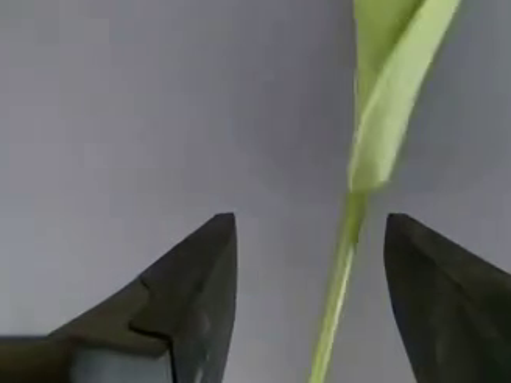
1. How far is the green stem located at column 340, row 277 beyond where the jaws currently end, along the gripper axis?
0.6 in
2. To aim the TCP right at the green stem located at column 340, row 277, is that up or down in the image?
1. down
2. up
1
3. How far do I need to slide sideways to line up with the green stem located at column 340, row 277?
Right by 0.3 in
